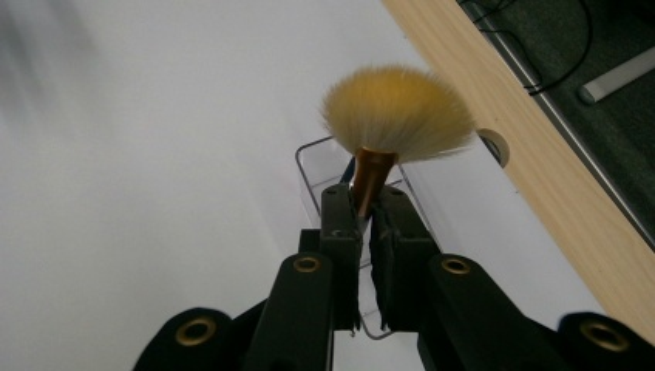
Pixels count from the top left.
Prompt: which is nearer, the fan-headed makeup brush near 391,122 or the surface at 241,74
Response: fan-headed makeup brush near 391,122

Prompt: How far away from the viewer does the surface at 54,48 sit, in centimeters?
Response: 34.1

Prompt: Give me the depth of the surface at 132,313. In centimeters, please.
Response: 27.8

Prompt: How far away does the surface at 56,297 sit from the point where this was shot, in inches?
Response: 11.0

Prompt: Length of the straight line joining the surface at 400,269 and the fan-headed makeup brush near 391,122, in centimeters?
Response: 3.6

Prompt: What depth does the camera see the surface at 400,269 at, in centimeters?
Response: 7.6

